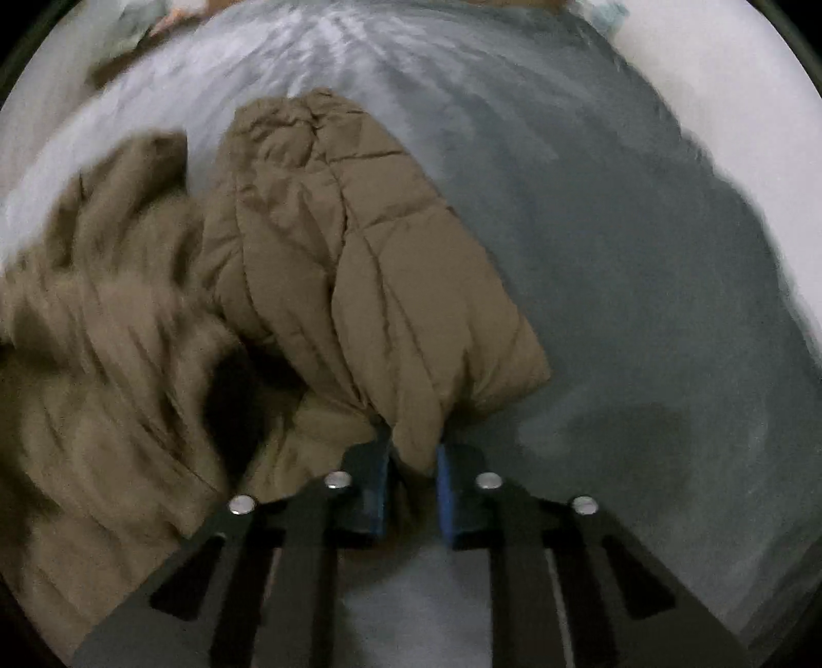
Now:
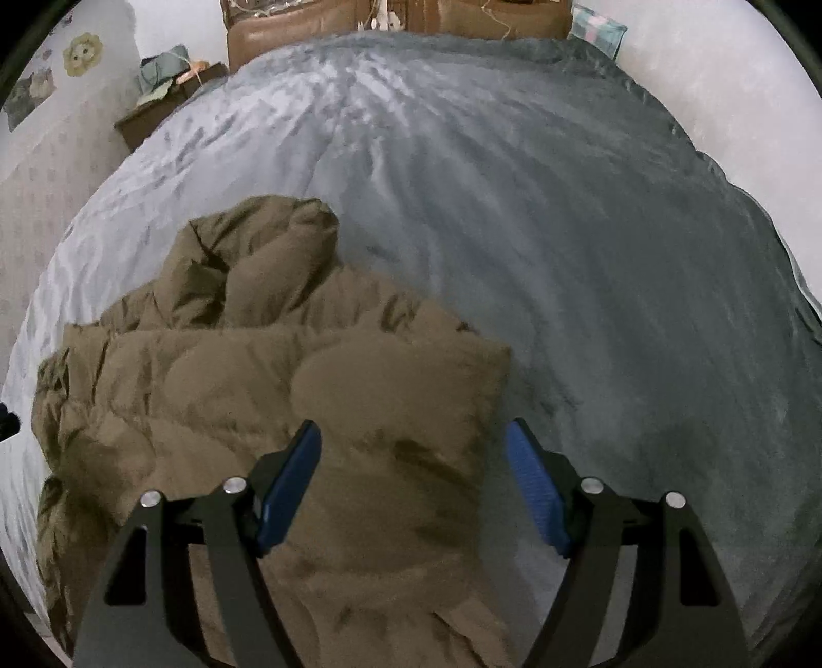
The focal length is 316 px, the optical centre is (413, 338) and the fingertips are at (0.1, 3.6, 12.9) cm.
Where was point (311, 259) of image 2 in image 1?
[141, 187]
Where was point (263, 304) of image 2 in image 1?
[92, 241]
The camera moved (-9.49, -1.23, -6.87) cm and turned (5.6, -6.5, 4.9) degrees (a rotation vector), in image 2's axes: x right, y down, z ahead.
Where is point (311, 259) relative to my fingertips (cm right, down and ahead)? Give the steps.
Match in image 1: (141, 187)
Lens distortion: too large to triangulate
Depth by eye ~ 25.8 cm
Right of the camera ~ -8.9 cm
Down from the camera ~ -6.8 cm
Offset = (right, down, depth) - fingertips = (-8.9, -6.8, 25.8) - (0.1, 3.6, 12.9) = (-9.0, -10.4, 12.9) cm
Between the fingers? no
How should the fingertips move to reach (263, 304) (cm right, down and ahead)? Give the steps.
Match in image 1: (92, 241)
Lens distortion: too large to triangulate
Depth by eye ~ 24.6 cm
Right of the camera ~ -12.8 cm
Down from the camera ~ -2.8 cm
Offset = (right, down, depth) - fingertips = (-12.8, -2.8, 24.6) - (0.1, 3.6, 12.9) = (-12.9, -6.4, 11.7) cm
Between the fingers? no
